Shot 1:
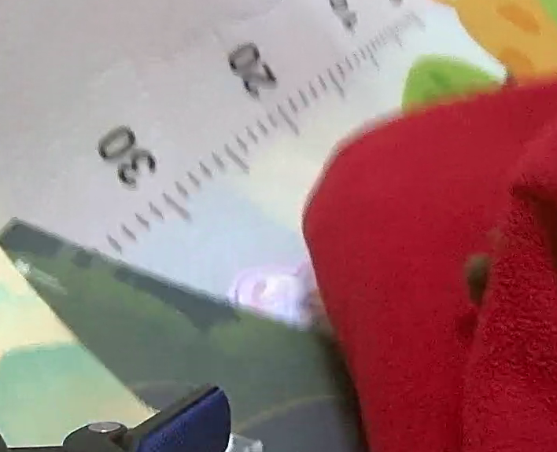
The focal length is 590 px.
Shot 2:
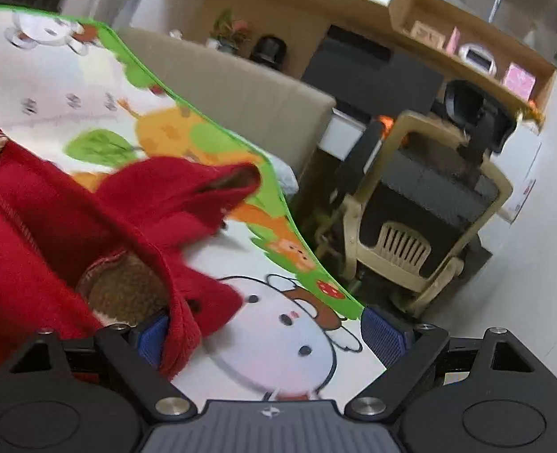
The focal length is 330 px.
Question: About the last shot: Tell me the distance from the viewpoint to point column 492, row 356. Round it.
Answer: 7 cm.

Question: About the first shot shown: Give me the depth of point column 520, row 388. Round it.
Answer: 11 cm.

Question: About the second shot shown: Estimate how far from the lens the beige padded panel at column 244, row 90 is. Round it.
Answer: 141 cm.

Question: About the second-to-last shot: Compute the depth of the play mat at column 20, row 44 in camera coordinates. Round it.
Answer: 27 cm.

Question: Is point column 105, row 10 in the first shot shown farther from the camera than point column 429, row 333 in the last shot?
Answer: Yes.

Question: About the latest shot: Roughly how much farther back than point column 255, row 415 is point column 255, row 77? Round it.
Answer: 133 cm.

